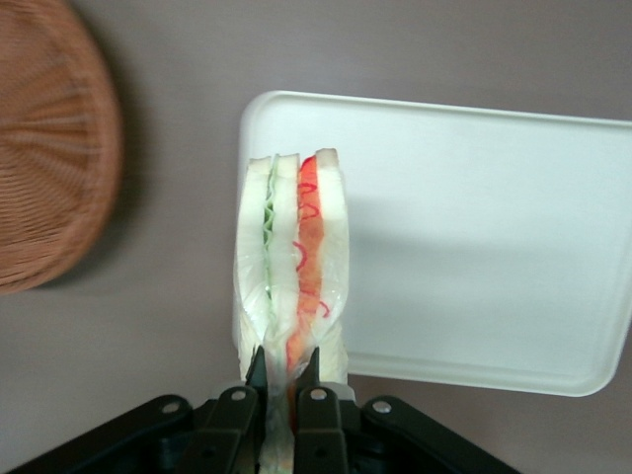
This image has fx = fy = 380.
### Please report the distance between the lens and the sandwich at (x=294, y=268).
14.6cm

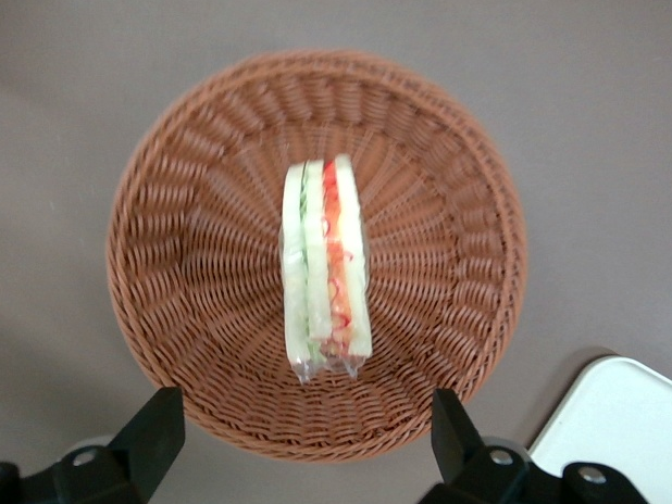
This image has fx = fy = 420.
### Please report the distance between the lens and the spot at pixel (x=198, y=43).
32.9cm

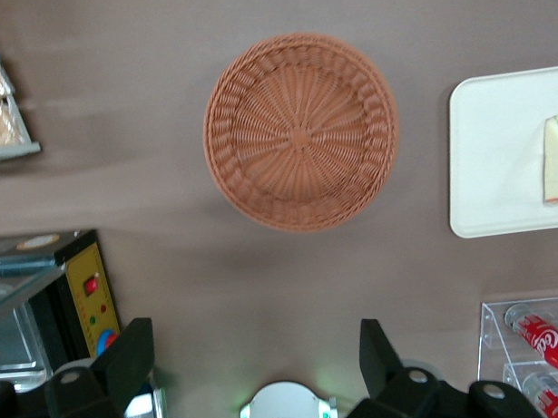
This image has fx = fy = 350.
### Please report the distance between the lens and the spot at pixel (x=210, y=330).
68.9cm

